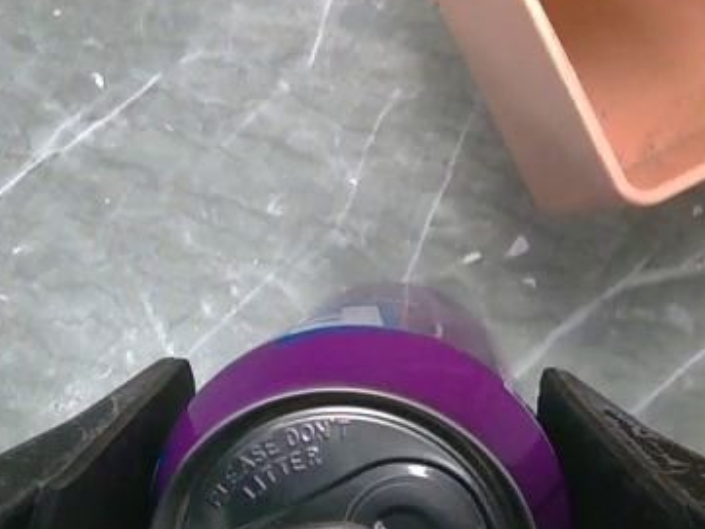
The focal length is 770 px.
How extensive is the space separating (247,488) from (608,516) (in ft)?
0.171

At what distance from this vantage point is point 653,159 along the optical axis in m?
0.194

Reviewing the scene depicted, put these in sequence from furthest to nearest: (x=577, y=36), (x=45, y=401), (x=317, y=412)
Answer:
(x=45, y=401), (x=577, y=36), (x=317, y=412)

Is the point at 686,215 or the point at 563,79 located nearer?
the point at 563,79

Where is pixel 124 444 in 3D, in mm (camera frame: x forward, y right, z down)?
(108, -32, 25)

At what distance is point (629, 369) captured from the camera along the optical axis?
20.7 centimetres

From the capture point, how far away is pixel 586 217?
0.207 metres

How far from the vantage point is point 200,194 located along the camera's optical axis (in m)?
0.216

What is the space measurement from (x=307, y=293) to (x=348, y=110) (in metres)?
0.052

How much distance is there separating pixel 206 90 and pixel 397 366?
0.134 metres

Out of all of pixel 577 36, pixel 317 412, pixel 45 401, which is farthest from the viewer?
pixel 45 401

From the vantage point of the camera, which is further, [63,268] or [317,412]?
[63,268]

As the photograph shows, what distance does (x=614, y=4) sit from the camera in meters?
0.201

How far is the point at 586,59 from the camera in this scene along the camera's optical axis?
0.664 ft

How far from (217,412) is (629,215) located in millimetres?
140

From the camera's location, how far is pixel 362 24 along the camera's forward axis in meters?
0.211

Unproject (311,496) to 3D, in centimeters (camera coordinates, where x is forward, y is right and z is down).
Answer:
(10.2, -0.5, 3.1)

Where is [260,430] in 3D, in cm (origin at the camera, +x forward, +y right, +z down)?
(10.4, -1.2, 2.3)

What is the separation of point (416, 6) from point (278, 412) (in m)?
0.141

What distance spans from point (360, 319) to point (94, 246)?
11.9 cm

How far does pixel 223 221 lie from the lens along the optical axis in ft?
0.709

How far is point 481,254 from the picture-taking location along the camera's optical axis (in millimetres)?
210

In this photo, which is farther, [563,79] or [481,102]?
[481,102]
